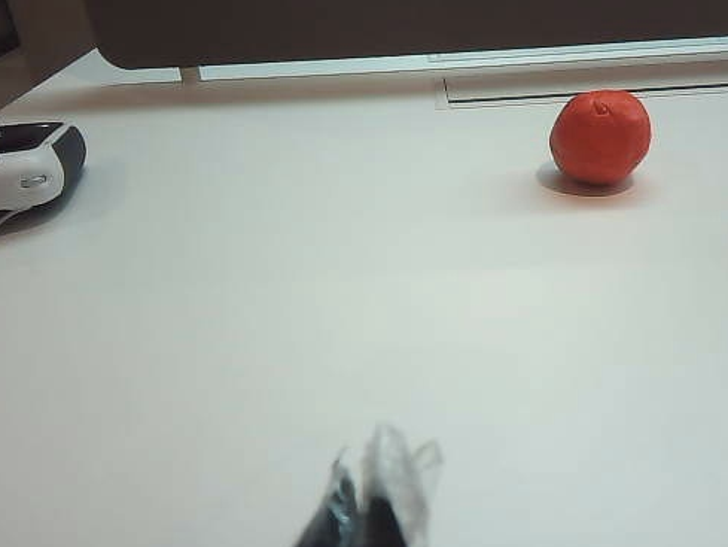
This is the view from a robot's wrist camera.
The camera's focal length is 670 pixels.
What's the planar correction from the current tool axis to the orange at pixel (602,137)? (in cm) right: 13.6 cm; down: 9.8 cm
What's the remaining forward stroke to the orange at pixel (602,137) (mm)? 406 mm
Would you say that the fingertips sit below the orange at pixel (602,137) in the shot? yes
